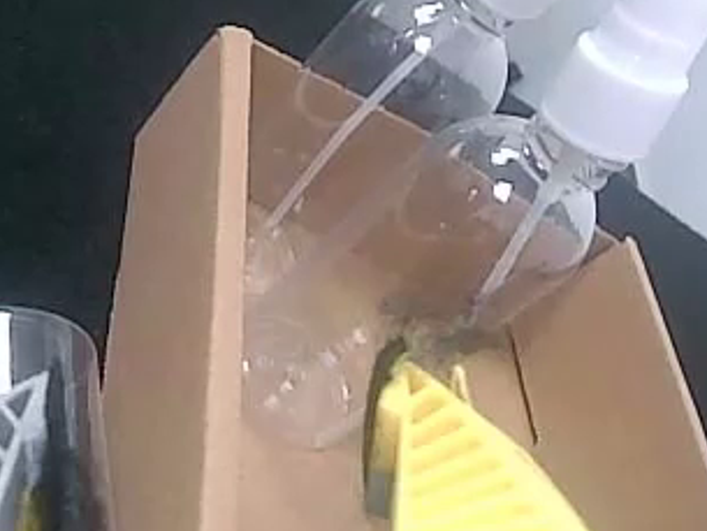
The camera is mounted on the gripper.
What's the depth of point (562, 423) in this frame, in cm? 33.5 cm
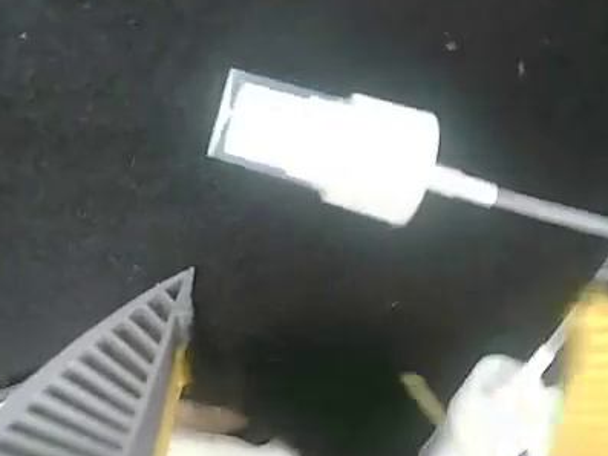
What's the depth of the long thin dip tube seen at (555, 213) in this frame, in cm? 16.3 cm
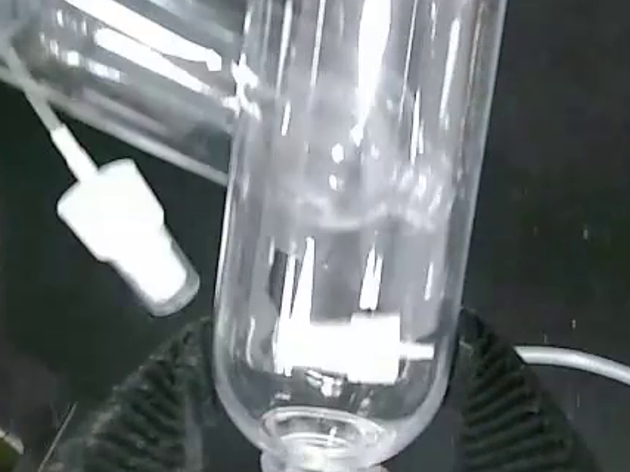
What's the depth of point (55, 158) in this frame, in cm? 19.1 cm
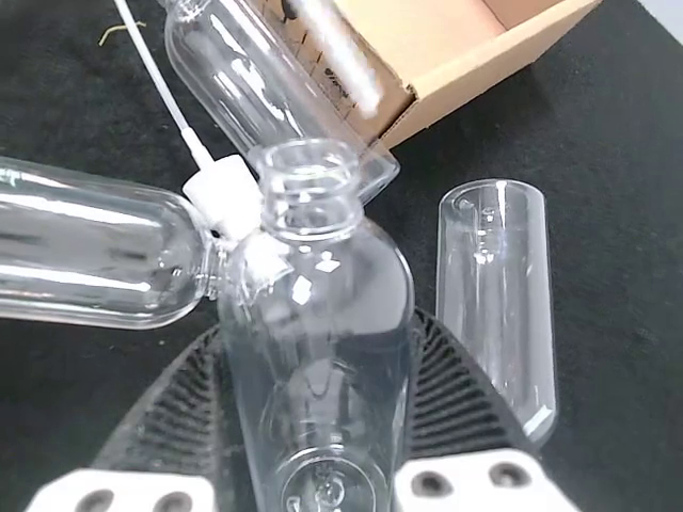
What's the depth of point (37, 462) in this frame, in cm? 12.9 cm
